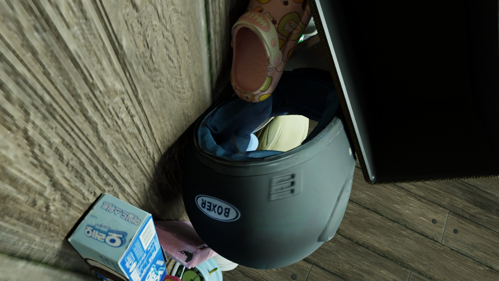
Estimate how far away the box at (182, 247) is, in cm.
60.2
